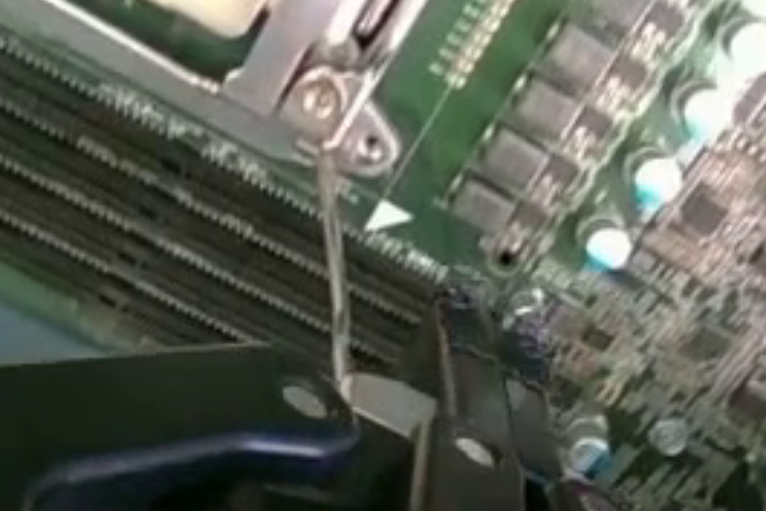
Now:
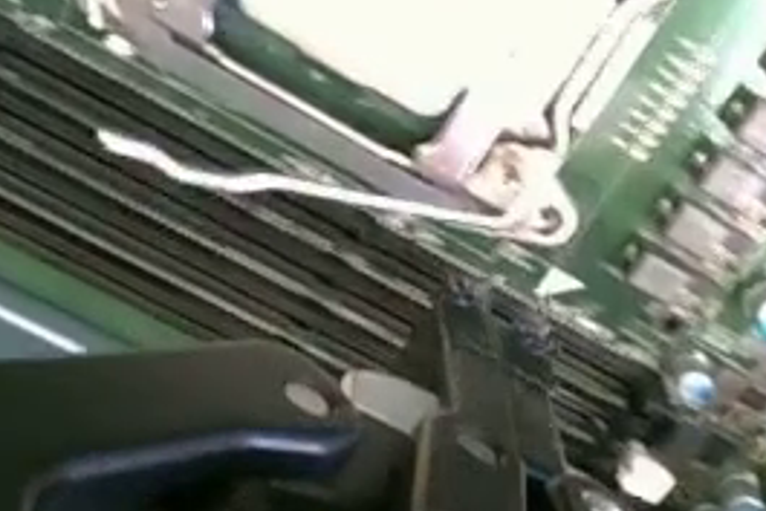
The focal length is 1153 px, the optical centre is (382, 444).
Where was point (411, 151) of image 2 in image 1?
[223, 78]
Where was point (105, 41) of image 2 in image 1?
out of view
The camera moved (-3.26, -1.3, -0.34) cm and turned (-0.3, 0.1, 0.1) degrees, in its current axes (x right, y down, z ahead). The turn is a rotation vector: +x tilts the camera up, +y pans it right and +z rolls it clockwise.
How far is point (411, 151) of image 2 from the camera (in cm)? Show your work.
Match in image 1: (223, 78)
Lens distortion: small
Corrected for the turn = (223, 78) rotated by (0.3, -0.1, -0.1) degrees = (220, 72)
Shift in x = 220 − 411 = -191 px
Pixels from centre = 220 − 382 = -162 px
Depth = (focal length × move right − pixels from centre × move ahead) / shift = (1153 × (-3.26) − (-162) × (-0.34)) / (-191) = (-3758.78 − 55.08) / (-191) = -3813.86 / (-191) = 20.0 cm
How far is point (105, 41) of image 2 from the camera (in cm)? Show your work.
Match in image 1: out of view, so can't triangulate
Depth ≈ 19.1 cm
